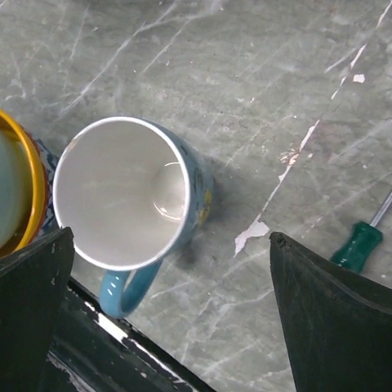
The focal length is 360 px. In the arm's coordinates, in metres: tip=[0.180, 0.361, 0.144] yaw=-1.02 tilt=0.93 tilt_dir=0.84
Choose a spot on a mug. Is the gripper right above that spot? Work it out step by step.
Mug: at (128, 192)
Where the gripper would land: (237, 219)
Gap right in the picture ~ -0.071 m
Gap up in the picture ~ 0.020 m
Picture right, in the arm's axes = (cos(yaw), sin(yaw)) = (cos(-1.02), sin(-1.02)) = (0.523, -0.852)
Picture up, in the arm's axes = (-sin(yaw), cos(yaw)) = (0.852, 0.523)
Move = gap right * picture right + gap up * picture up = -0.071 * (0.523, -0.852) + 0.020 * (0.852, 0.523) = (-0.020, 0.071) m
Goal = tip + move = (0.180, 0.361) + (-0.020, 0.071) = (0.160, 0.432) m
Distance to move = sqrt((-0.020)**2 + 0.071**2) = 0.074 m
Lined up (within 0.02 m)? 0.074 >= 0.02, so no
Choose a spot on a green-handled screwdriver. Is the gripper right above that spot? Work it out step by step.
Green-handled screwdriver: at (359, 244)
Where the gripper would land: (237, 219)
Gap right in the picture ~ 0.083 m
Gap up in the picture ~ -0.014 m
Picture right, in the arm's axes = (cos(yaw), sin(yaw)) = (cos(-1.02), sin(-1.02)) = (0.523, -0.852)
Picture up, in the arm's axes = (-sin(yaw), cos(yaw)) = (0.852, 0.523)
Move = gap right * picture right + gap up * picture up = 0.083 * (0.523, -0.852) + (-0.014) * (0.852, 0.523) = (0.031, -0.078) m
Goal = tip + move = (0.180, 0.361) + (0.031, -0.078) = (0.211, 0.283) m
Distance to move = sqrt(0.031**2 + (-0.078)**2) = 0.084 m
Lined up (within 0.02 m)? 0.084 >= 0.02, so no
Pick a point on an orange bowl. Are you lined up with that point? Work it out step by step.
Orange bowl: at (36, 180)
Where the gripper would land: (237, 219)
Gap right in the picture ~ -0.120 m
Gap up in the picture ~ 0.028 m
Picture right, in the arm's axes = (cos(yaw), sin(yaw)) = (cos(-1.02), sin(-1.02)) = (0.523, -0.852)
Picture up, in the arm's axes = (-sin(yaw), cos(yaw)) = (0.852, 0.523)
Move = gap right * picture right + gap up * picture up = -0.120 * (0.523, -0.852) + 0.028 * (0.852, 0.523) = (-0.039, 0.117) m
Goal = tip + move = (0.180, 0.361) + (-0.039, 0.117) = (0.141, 0.478) m
Distance to move = sqrt((-0.039)**2 + 0.117**2) = 0.123 m
Lined up (within 0.02 m)? 0.123 >= 0.02, so no
